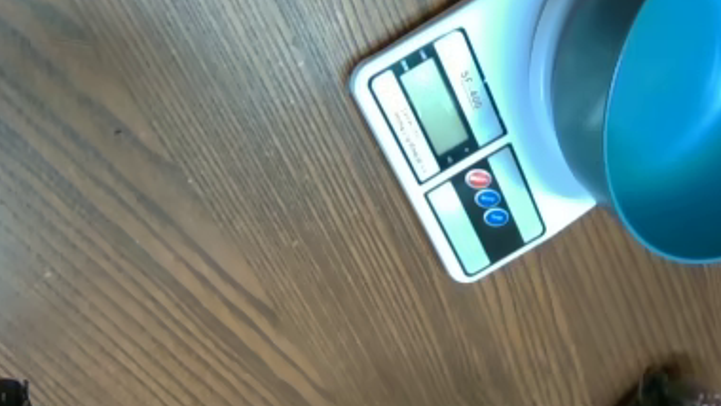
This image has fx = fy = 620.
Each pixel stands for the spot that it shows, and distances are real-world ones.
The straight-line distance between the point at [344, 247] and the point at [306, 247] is two centimetres.
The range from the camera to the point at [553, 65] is thirty-one centimetres.
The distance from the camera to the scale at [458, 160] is thirty-four centimetres.
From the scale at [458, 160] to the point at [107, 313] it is twenty centimetres.
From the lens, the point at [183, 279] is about thirty-two centimetres away.
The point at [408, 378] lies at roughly forty-one centimetres from the camera.
